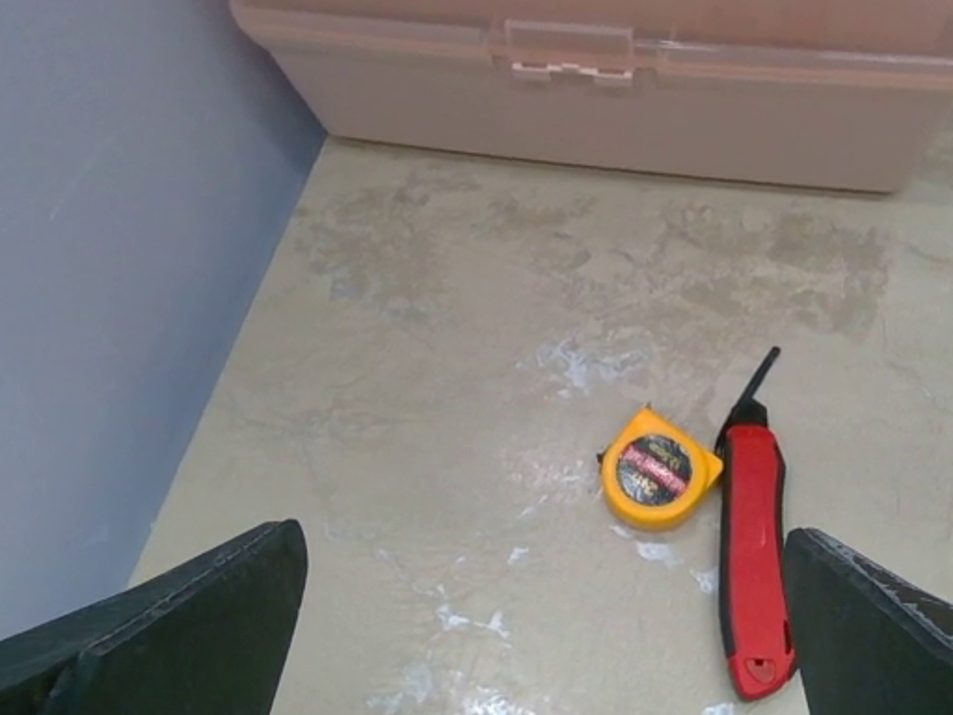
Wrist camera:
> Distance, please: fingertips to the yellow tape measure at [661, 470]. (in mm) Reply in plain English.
Distance from the claw tips to the yellow tape measure at [661, 470] is estimated at 287 mm.
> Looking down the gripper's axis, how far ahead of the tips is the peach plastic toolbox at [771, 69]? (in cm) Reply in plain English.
Along where the gripper points, the separation between its tips and the peach plastic toolbox at [771, 69] is 32.9 cm.
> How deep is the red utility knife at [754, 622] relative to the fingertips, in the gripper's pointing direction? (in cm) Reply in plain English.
Depth-wise, along the approach, the red utility knife at [754, 622] lies in front of the fingers by 10.4 cm.
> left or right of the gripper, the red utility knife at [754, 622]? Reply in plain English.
Horizontally, the red utility knife at [754, 622] is offset from the gripper to the right.
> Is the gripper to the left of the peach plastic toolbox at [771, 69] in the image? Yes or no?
Yes.
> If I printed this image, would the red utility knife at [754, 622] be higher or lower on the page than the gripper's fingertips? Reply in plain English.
The red utility knife at [754, 622] is lower in the image.
